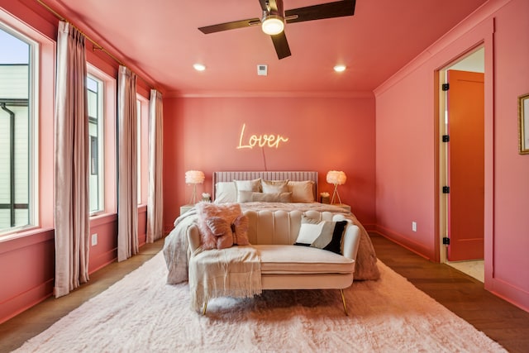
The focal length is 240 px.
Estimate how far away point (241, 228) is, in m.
2.543
